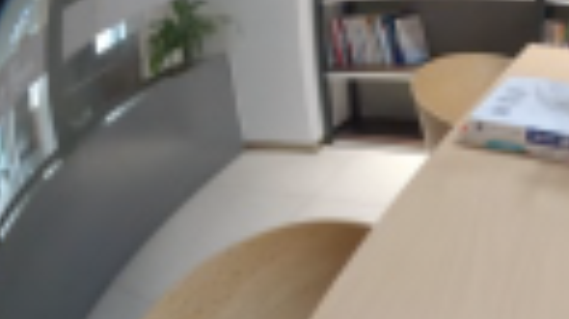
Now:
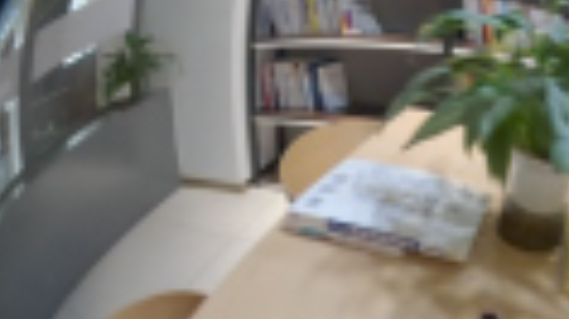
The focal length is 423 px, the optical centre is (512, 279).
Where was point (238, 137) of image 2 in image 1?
[310, 95]
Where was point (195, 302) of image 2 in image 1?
[350, 228]
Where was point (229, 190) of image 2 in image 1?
[301, 151]
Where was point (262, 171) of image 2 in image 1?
[336, 129]
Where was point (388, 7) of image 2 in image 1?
out of view
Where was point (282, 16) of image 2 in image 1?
out of view
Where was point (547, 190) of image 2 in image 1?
out of view
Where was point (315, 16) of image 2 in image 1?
out of view
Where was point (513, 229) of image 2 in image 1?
out of view
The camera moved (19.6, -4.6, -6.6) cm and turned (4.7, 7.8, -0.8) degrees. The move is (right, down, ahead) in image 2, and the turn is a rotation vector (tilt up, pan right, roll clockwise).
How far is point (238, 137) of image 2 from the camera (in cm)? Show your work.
In image 1: (310, 95)
Lens distortion: too large to triangulate
Estimated depth ~ 176.2 cm
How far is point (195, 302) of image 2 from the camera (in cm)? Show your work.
In image 1: (350, 228)
Lens distortion: too large to triangulate
Estimated depth ~ 43.0 cm
